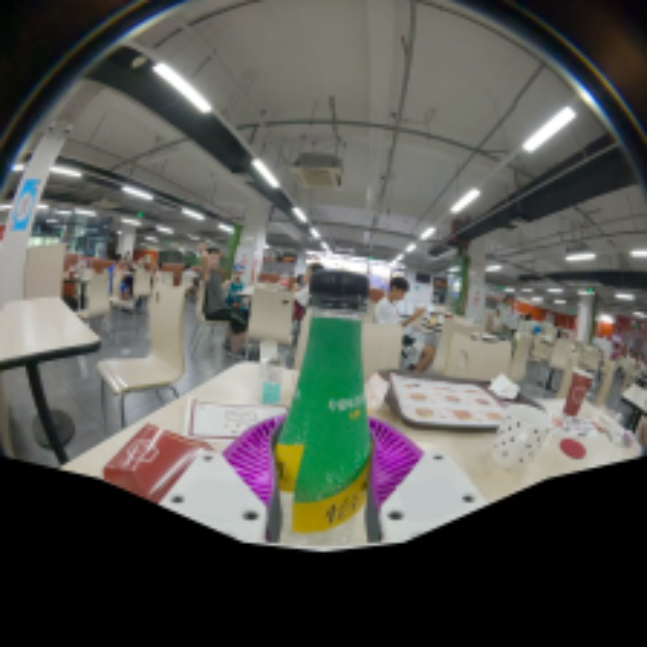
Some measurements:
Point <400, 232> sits 7.27 metres from the camera.
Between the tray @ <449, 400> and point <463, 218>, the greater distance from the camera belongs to point <463, 218>.
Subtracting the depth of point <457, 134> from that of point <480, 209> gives 2.17 metres.
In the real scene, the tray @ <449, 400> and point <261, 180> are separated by 5.00 metres, point to point.
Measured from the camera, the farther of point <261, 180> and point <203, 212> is point <203, 212>.
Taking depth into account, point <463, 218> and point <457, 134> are 3.53 metres apart.
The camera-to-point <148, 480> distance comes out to 0.13 metres.
